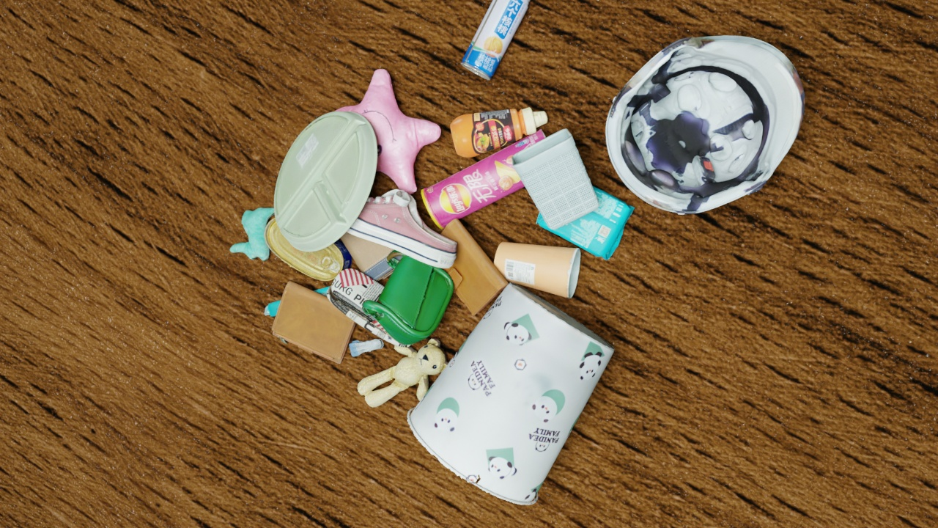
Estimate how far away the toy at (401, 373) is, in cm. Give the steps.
Edges: (371, 407), (438, 340)
Actual span ≈ 15.5 cm
Span in pixels = √((438 - 371)² + (407 - 340)²) = 95 px
Focal length ≈ 670 px
Depth = focal length · actual span / span in pixels = 670 · 15.5 / 95 = 109.3 cm
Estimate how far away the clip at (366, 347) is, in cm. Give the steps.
Edges: (349, 351), (382, 340)
Actual span ≈ 5.8 cm
Span in pixels = √((382 - 349)² + (351 - 340)²) = 35 px
Depth = focal length · actual span / span in pixels = 670 · 5.8 / 35 = 111.0 cm
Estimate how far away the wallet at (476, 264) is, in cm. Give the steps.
Edges: (442, 230), (495, 297)
Actual span ≈ 13.5 cm
Span in pixels = √((495 - 442)² + (297 - 230)²) = 85 px
Depth = focal length · actual span / span in pixels = 670 · 13.5 / 85 = 106.4 cm
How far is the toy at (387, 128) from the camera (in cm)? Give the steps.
Edges: (338, 108), (416, 190)
Actual span ≈ 17.9 cm
Span in pixels = √((416 - 338)² + (190 - 108)²) = 113 px
Depth = focal length · actual span / span in pixels = 670 · 17.9 / 113 = 106.1 cm
